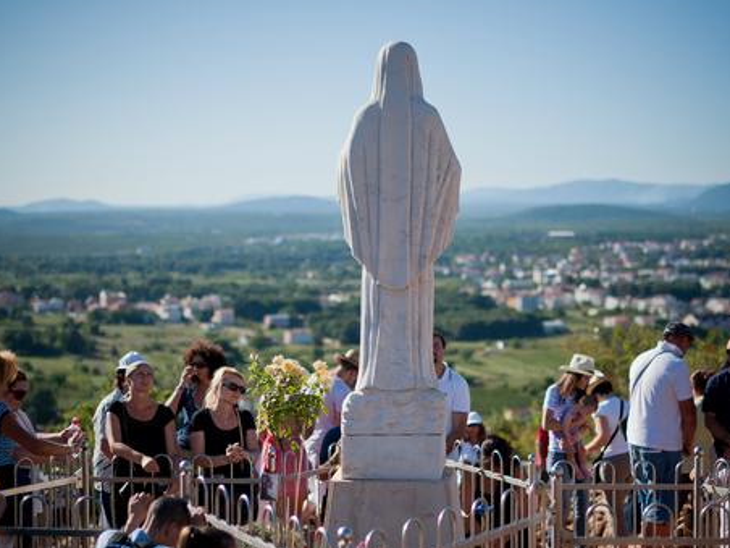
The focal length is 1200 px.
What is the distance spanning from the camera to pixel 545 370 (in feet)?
244

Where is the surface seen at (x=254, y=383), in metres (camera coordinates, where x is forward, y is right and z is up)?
(10.45, -0.96, -0.95)

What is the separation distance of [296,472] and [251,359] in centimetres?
131

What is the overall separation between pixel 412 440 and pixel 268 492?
4.60 feet

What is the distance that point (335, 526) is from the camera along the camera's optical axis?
8421 millimetres

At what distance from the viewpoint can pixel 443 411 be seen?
27.8 ft

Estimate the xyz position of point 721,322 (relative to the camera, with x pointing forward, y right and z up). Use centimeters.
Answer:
(6942, 2064, -281)

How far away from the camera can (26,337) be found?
217 feet

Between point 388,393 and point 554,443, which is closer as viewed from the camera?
point 388,393

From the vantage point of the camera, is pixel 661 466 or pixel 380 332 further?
pixel 661 466

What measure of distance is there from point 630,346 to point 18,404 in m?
20.5

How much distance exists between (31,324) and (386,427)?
67528 mm

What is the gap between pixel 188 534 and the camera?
519 cm

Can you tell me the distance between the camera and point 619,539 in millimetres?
6850

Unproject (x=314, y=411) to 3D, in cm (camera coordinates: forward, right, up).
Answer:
(1041, -44, -119)

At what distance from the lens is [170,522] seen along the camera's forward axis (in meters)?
5.34

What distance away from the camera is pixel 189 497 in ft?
25.5

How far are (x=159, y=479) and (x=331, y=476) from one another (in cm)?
136

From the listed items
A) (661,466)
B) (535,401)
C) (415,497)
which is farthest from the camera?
(535,401)

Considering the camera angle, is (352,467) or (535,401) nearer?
(352,467)

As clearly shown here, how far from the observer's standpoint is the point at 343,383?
1137 centimetres

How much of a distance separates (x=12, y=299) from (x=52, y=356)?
393 inches

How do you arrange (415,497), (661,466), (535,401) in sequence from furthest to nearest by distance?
1. (535,401)
2. (661,466)
3. (415,497)
